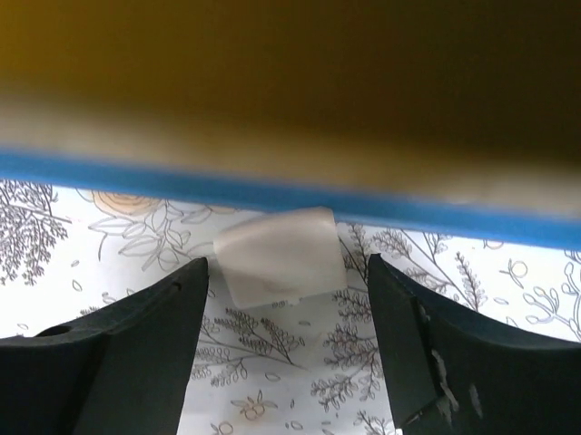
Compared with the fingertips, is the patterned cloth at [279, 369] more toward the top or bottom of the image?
Bottom.

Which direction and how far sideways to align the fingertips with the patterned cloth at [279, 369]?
Left by 4 mm.

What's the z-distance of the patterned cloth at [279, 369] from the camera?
About 154 mm.

